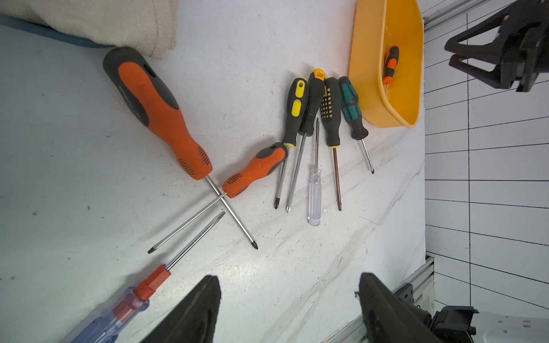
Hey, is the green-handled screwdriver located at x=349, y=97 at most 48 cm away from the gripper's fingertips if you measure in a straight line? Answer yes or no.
yes
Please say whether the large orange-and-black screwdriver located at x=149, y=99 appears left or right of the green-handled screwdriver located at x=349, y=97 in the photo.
left
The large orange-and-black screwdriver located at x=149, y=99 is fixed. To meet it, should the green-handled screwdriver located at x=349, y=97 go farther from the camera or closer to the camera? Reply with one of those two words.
closer
